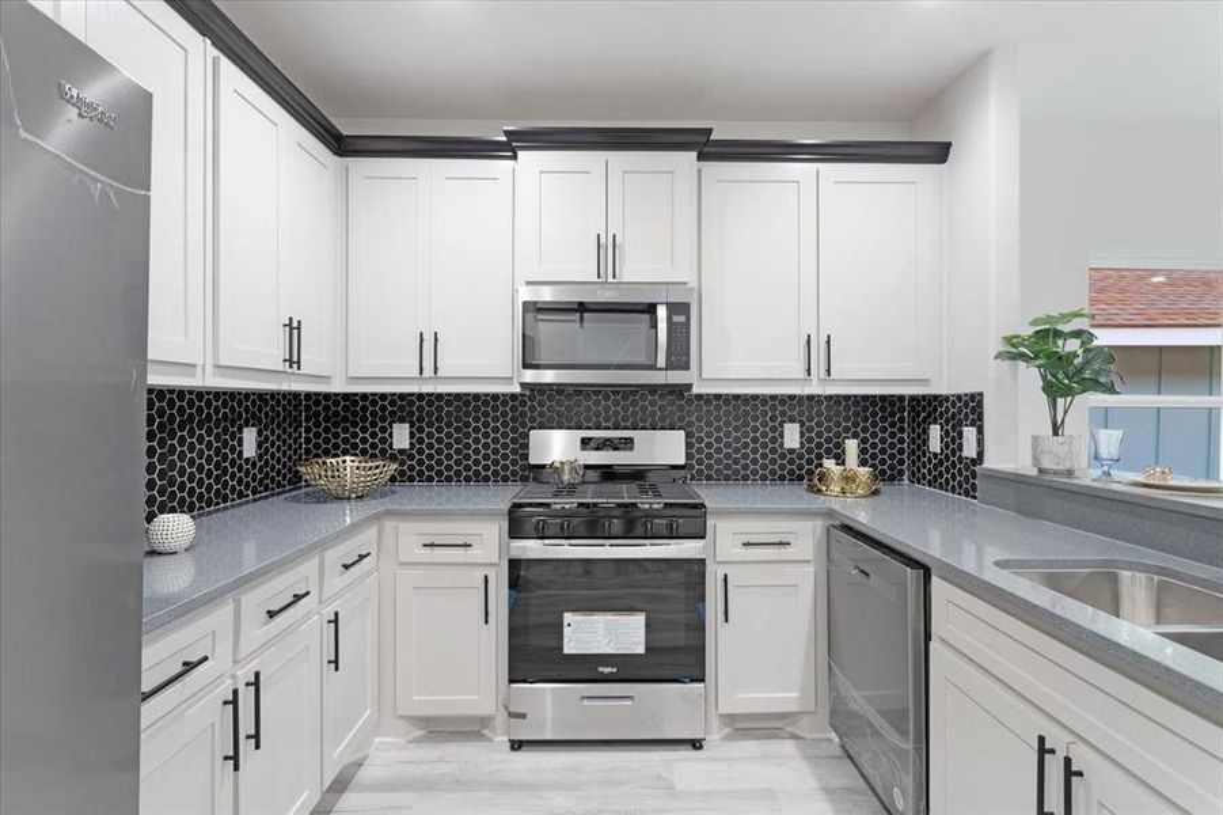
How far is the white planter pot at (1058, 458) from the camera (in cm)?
211.5
